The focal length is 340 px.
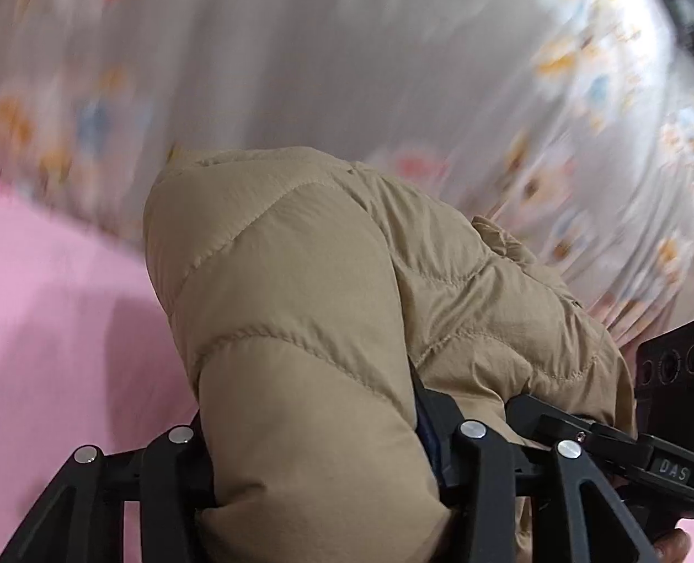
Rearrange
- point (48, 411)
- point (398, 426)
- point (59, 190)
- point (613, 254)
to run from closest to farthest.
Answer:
point (398, 426), point (48, 411), point (59, 190), point (613, 254)

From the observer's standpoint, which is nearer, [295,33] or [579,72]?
[295,33]

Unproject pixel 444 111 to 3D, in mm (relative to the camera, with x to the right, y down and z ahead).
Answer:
(142, -242, 426)

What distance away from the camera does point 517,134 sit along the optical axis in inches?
18.67

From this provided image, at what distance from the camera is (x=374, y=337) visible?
0.089 meters

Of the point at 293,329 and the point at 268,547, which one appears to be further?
the point at 293,329

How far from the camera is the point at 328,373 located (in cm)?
7.5

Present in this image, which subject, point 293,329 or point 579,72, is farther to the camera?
point 579,72

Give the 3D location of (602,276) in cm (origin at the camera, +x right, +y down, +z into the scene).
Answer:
(69.0, -1.3, 72.5)

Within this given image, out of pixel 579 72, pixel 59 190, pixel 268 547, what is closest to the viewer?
pixel 268 547

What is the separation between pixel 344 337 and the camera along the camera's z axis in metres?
0.084

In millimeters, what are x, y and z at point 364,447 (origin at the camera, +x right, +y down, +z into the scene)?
(4, 34, 64)

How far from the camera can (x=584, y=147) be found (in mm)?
516

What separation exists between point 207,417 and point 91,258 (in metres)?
0.409

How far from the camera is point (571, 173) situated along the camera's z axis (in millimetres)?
545

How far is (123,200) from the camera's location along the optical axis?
1.277 feet

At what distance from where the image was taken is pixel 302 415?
0.217 feet

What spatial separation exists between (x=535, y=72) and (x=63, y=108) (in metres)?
0.698

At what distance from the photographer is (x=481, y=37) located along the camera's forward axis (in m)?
0.363

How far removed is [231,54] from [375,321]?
15.07 inches

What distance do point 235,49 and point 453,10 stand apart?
292 millimetres

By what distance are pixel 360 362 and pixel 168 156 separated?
1.362 feet

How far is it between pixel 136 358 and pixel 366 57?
0.439 m
